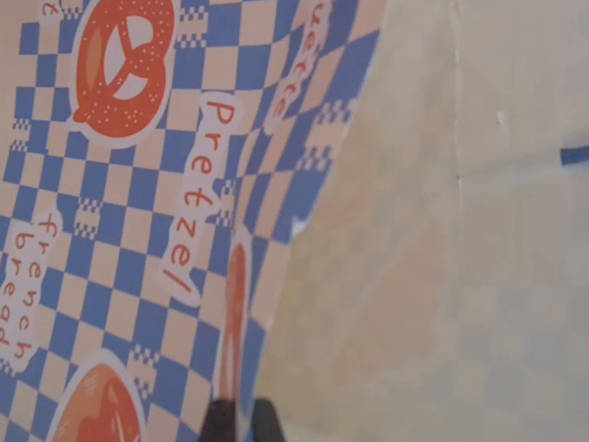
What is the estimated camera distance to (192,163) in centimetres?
13.5

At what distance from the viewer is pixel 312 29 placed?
0.352 feet

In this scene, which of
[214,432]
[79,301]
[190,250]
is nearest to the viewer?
[214,432]

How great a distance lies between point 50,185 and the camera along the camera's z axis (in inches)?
6.63

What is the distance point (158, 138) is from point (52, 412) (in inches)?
3.31

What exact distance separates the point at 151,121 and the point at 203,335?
5.6cm

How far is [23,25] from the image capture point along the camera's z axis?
17.8 centimetres

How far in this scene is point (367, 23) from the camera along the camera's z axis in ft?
0.307

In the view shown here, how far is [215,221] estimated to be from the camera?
0.128m

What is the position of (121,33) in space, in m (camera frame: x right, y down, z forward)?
(-0.053, -0.053, 0.149)

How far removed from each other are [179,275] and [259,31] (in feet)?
0.197

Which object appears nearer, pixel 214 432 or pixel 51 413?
pixel 214 432

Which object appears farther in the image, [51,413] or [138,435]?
[51,413]

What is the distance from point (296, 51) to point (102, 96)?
0.242ft

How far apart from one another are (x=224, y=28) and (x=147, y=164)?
4.2 centimetres

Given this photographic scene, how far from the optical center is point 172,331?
13.4cm

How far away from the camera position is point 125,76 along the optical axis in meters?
0.149

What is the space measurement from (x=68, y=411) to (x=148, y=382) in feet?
0.123

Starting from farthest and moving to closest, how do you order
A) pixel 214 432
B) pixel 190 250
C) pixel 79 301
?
1. pixel 79 301
2. pixel 190 250
3. pixel 214 432

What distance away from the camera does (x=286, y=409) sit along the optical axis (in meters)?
0.265

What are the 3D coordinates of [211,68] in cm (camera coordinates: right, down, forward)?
(-2.2, -3.7, 13.1)

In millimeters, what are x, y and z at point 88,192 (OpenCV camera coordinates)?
(-64, -8, 158)

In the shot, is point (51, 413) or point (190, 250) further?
point (51, 413)
